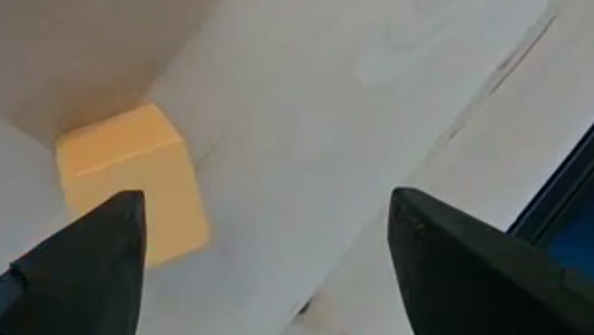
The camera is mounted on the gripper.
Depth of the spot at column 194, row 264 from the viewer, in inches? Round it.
7
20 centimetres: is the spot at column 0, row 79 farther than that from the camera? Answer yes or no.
no
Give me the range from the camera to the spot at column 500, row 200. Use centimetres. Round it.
23
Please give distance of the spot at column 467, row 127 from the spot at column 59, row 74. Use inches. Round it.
5
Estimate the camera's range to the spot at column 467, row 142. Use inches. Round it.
8
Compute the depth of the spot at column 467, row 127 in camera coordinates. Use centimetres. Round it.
21
